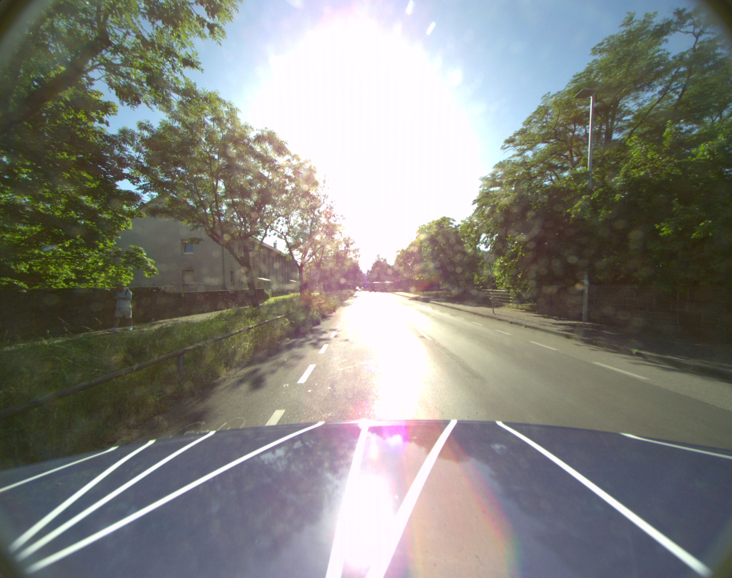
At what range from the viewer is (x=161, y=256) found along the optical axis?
22.8 m

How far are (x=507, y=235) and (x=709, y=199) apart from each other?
631 centimetres

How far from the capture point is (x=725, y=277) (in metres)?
6.12

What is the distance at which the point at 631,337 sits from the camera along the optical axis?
7.65 meters

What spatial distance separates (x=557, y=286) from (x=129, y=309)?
1751cm

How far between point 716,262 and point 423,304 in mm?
17220

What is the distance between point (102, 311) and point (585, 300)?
58.9ft

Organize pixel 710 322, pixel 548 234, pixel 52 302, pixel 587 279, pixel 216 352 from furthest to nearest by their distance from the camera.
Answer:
pixel 548 234 > pixel 587 279 > pixel 52 302 > pixel 710 322 > pixel 216 352

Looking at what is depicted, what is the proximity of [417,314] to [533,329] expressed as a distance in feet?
20.2

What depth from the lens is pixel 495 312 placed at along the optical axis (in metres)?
14.9

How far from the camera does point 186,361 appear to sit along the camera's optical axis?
429 centimetres

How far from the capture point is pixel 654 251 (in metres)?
6.53

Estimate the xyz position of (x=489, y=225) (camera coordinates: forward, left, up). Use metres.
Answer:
(12.36, -5.88, 3.18)

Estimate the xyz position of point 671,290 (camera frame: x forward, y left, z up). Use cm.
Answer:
(641, -759, 4)

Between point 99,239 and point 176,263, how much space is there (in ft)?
55.2

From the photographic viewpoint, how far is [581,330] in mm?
8940

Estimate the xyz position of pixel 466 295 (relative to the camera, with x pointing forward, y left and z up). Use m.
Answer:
(26.72, -10.25, -0.43)

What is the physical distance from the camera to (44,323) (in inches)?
302

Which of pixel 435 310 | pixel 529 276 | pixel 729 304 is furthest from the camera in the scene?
pixel 435 310

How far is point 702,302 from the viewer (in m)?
6.58

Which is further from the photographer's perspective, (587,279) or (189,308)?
(189,308)

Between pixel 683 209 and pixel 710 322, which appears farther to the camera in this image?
pixel 683 209

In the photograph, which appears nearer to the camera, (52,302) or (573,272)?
(52,302)
